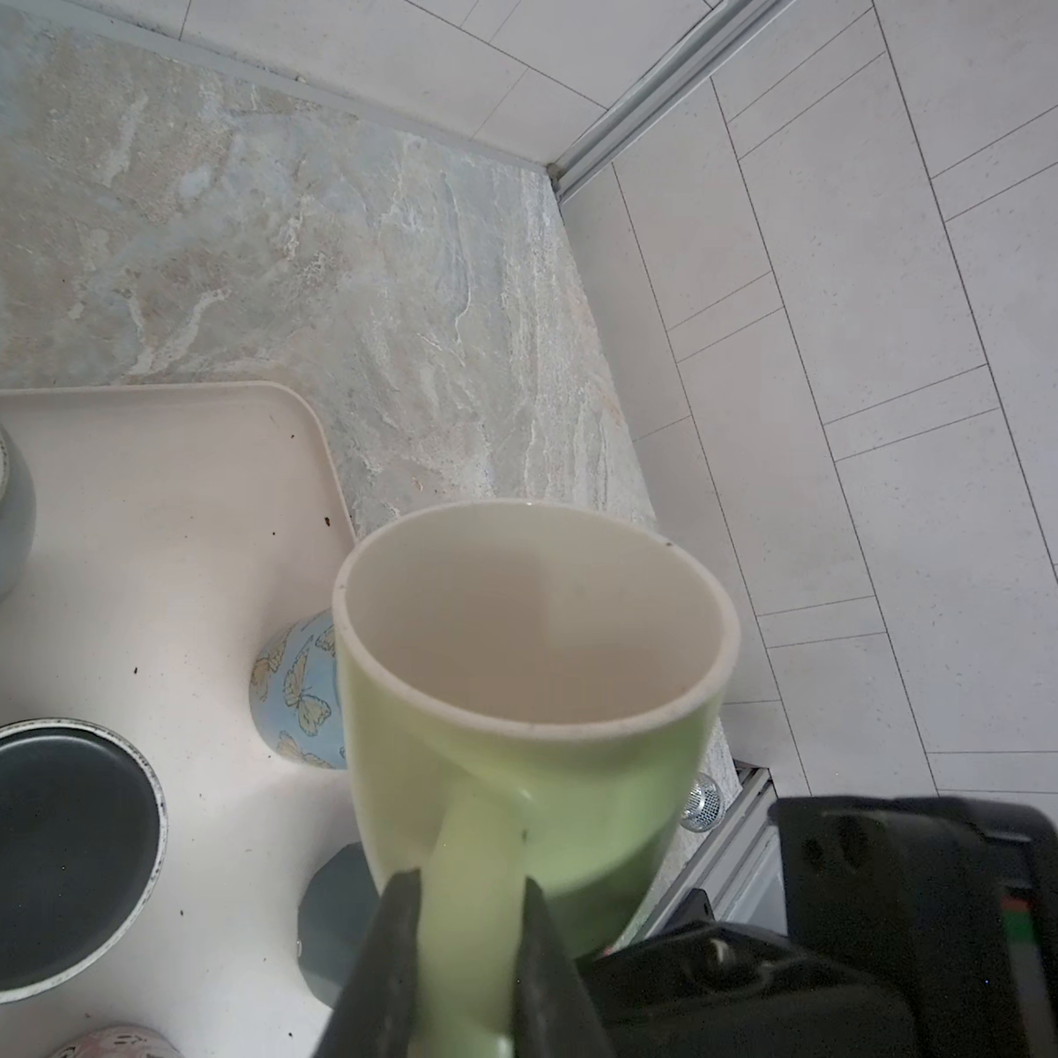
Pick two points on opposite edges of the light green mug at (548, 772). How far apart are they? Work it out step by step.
Physical size ≈ 6.4 cm
Edge pixels: (353, 793), (700, 756)
Size in the image = √((700 - 353)² + (793 - 756)²) = 349 px
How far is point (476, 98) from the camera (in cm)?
58.4
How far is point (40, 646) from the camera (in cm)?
28.4
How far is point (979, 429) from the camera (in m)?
0.537
